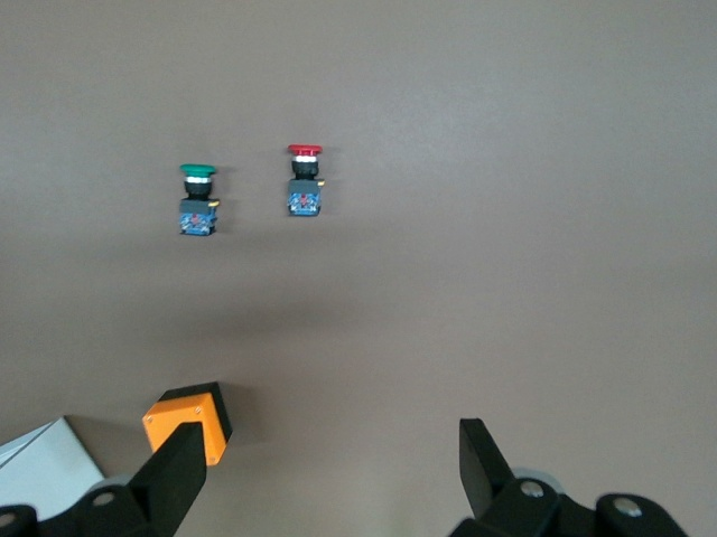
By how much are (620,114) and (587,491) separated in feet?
1.65

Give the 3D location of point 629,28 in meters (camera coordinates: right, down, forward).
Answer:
(0.295, -0.267, 0.474)

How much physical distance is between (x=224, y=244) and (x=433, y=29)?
1.117ft

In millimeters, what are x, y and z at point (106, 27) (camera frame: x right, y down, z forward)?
(-277, -265, 468)

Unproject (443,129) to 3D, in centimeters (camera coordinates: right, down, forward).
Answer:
(9.4, -16.2, 49.5)

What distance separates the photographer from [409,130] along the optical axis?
49.5 centimetres

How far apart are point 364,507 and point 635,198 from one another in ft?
1.76

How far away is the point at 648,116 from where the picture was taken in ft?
1.62

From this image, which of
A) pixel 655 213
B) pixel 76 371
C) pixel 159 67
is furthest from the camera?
pixel 76 371

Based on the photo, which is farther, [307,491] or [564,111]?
[307,491]

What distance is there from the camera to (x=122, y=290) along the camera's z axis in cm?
53.2

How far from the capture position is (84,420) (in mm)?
569

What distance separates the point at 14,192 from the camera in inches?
19.85

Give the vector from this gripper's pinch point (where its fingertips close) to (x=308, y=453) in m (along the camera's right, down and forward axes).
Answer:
(-0.060, 0.189, 0.422)

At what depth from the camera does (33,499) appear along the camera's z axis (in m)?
0.48

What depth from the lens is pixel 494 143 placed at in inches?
19.66

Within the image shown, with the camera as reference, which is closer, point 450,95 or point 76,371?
point 450,95

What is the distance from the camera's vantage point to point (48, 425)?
0.55 metres

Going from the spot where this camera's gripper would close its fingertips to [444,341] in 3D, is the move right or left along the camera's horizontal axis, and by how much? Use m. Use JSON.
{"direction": "right", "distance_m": 0.116}

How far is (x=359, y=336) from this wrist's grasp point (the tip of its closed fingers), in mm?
386

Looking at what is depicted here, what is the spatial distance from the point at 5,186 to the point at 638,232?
756 mm

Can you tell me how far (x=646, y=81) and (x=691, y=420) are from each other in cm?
44.6

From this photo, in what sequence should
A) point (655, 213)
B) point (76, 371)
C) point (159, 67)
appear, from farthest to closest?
point (76, 371) > point (655, 213) > point (159, 67)

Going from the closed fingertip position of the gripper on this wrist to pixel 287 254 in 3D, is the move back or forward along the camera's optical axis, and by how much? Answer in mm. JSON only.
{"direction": "forward", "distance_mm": 362}

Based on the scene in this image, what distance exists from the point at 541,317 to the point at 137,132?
1.750 feet

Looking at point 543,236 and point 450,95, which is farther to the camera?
point 543,236

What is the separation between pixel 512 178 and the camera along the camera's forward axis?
50.8cm
